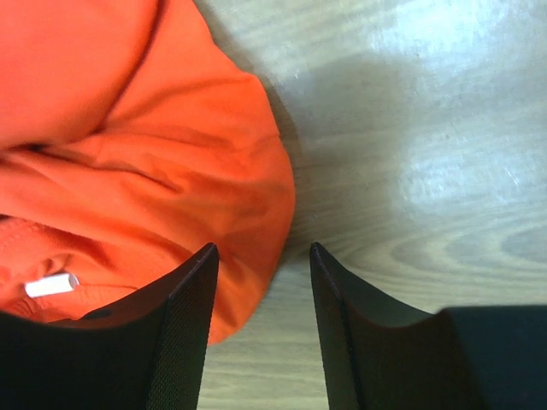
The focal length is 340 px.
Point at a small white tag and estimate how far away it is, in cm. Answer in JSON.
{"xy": [51, 284], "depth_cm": 19.1}
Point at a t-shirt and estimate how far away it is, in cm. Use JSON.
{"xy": [129, 171], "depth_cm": 14.3}
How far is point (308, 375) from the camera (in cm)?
17.8
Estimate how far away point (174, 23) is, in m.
0.126
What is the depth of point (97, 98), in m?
0.132
